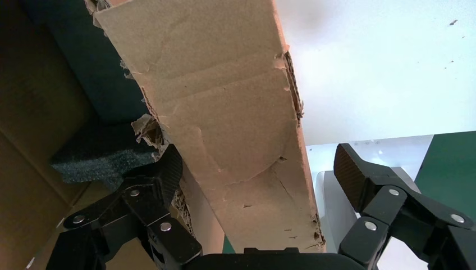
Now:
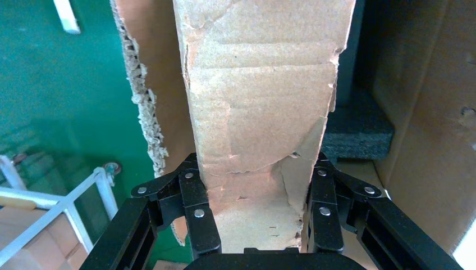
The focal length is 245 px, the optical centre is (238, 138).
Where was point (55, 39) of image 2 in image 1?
out of view
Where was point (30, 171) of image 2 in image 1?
out of view
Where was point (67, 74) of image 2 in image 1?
out of view
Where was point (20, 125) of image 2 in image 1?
out of view
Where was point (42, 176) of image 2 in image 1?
out of view
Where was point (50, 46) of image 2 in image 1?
out of view
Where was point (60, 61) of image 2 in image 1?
out of view
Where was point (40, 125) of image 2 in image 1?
out of view
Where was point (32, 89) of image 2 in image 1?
out of view
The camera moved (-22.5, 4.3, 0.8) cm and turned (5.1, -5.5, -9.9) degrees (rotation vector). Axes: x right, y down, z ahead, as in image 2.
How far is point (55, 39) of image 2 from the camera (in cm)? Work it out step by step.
Same point in image 1: out of view, so can't triangulate
Depth ≈ 113.6 cm
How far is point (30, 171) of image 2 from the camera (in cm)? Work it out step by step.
Same point in image 1: out of view, so can't triangulate
Depth ≈ 173.4 cm
